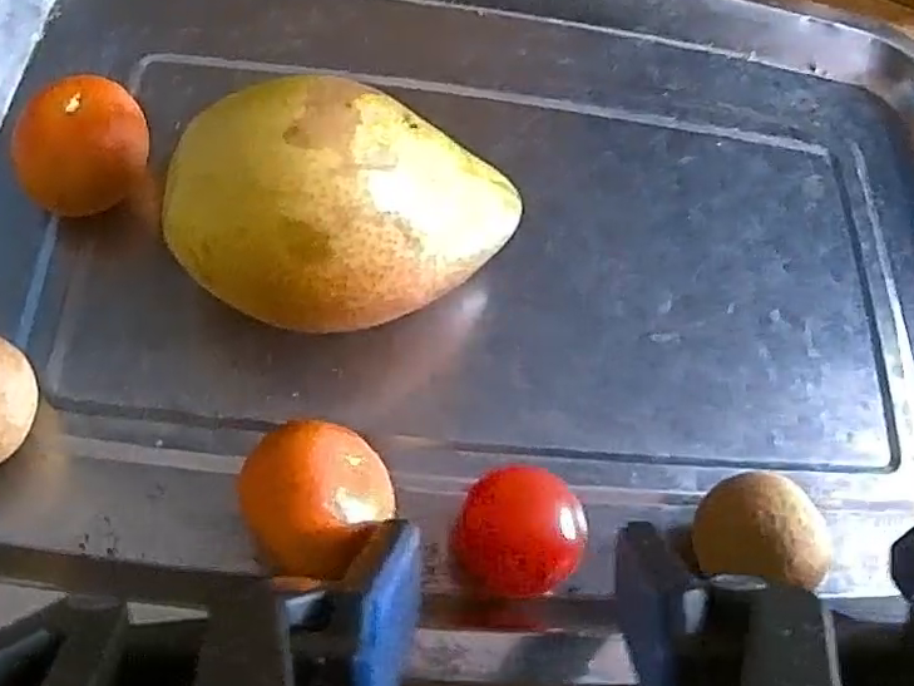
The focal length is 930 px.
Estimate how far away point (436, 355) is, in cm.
20.4
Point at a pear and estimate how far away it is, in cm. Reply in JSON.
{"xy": [334, 201], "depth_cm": 16.2}
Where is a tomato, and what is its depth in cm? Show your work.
Position in the image: (518, 529)
Endpoints: (451, 533), (588, 533)
Size in the image = 588 − 451 = 137 px
Real size ≈ 2.6 cm
Depth = focal length × real size / size in the image = 930 × 2.6 / 137 = 17.6 cm
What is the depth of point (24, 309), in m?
0.187
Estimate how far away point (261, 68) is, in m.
0.233
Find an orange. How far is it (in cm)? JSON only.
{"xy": [315, 498], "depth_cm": 15.8}
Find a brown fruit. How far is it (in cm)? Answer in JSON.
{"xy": [760, 529], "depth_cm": 17.1}
